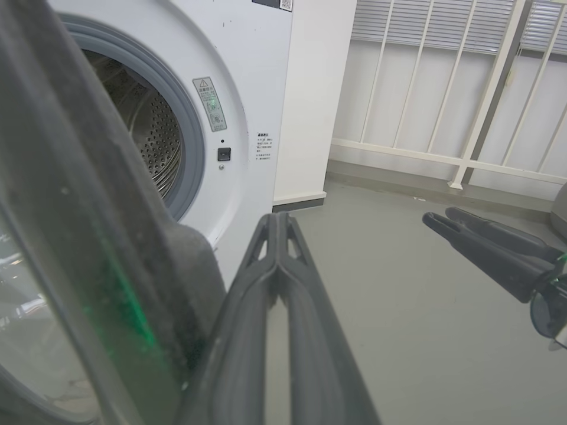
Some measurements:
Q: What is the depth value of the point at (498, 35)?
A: Approx. 117.9 cm
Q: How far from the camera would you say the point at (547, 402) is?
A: Approx. 63.7 cm
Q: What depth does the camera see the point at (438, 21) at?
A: Approx. 117.5 cm
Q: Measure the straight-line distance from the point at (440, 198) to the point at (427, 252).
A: Approx. 58.4 cm
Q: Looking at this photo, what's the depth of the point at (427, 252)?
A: Approx. 116.3 cm
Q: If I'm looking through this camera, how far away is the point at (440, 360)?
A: Approx. 72.8 cm
